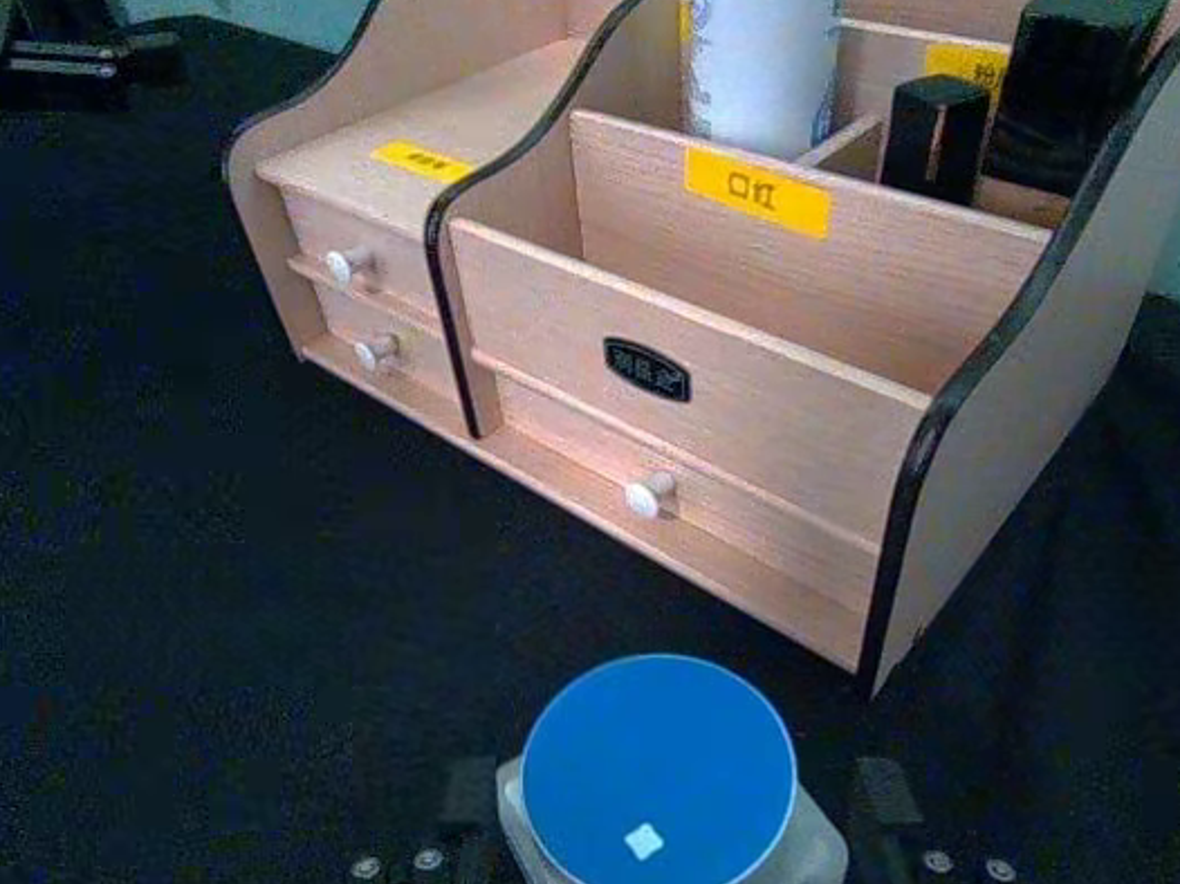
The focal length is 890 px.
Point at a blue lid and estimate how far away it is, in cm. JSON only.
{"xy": [656, 770], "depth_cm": 16.9}
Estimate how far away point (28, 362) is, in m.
0.390
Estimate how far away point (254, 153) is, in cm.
32.2
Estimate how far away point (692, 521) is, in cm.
28.2
